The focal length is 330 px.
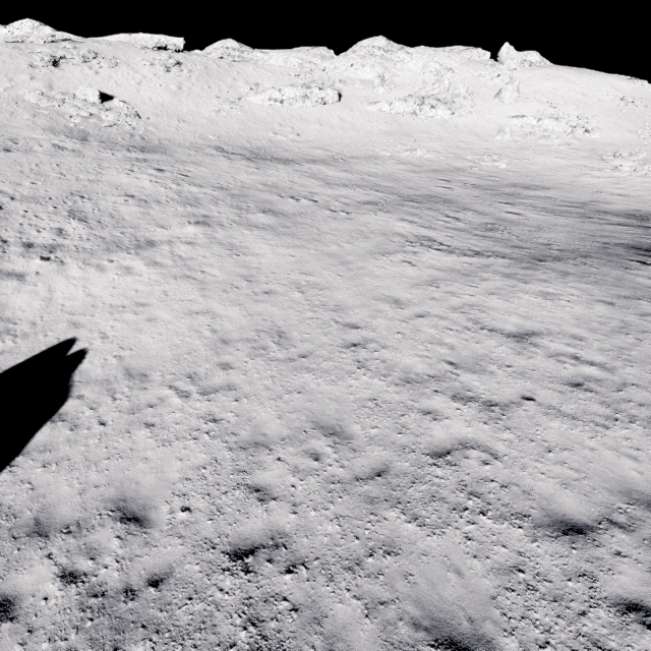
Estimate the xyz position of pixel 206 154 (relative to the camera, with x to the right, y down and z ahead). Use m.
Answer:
(-10.92, -15.80, 30.00)

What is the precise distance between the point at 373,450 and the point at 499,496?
246 centimetres

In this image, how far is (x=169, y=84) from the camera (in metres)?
40.8

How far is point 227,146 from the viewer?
3319cm

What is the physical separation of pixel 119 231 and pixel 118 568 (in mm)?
15702

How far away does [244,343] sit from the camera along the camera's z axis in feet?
34.0

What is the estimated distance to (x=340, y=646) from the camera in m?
4.45

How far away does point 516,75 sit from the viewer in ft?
161

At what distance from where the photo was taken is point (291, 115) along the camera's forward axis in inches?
1655

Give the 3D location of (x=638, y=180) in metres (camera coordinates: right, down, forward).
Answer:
(30.13, -13.96, 31.36)

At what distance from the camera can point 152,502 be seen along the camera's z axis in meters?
6.38

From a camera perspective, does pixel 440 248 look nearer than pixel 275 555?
No

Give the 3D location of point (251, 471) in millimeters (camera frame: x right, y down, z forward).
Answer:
(-1543, 3055, 6812)

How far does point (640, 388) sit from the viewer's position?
25.8 ft

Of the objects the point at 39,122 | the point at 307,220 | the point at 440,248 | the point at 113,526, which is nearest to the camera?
the point at 113,526

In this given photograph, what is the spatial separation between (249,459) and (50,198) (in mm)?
20570

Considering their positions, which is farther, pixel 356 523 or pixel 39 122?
pixel 39 122

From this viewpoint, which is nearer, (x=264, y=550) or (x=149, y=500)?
(x=264, y=550)

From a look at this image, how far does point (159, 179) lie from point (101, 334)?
15908 millimetres

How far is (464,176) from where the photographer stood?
31422 mm

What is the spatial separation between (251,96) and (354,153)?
61.0 ft

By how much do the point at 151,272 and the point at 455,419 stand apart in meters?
13.0

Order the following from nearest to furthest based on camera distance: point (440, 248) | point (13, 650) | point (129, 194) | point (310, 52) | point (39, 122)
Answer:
point (13, 650) < point (440, 248) < point (129, 194) < point (39, 122) < point (310, 52)
